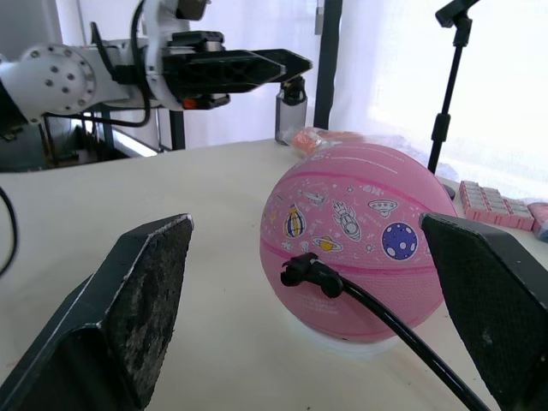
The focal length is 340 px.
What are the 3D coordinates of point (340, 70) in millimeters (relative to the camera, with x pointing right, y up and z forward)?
(208, 404, 1026)

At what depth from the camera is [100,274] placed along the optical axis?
2.51 inches

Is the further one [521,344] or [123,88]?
[123,88]

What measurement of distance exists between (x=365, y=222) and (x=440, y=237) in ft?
0.478

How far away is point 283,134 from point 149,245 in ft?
2.822

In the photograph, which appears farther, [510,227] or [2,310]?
[510,227]

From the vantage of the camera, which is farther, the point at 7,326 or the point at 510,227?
the point at 510,227

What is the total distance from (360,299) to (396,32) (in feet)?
2.841

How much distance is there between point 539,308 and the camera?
0.190ft

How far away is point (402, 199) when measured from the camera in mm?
240

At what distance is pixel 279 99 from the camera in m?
0.880

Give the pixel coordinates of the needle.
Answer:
(306, 272)

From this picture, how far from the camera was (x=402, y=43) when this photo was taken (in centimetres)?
85.8

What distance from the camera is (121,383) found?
2.37 inches

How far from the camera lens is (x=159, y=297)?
0.245 feet

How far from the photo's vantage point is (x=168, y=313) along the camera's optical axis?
0.260 feet

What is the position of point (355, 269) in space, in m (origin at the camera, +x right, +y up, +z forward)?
(0.058, -0.047, 0.232)

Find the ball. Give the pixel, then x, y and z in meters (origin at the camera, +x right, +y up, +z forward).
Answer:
(355, 241), at (0.058, -0.028, 0.233)
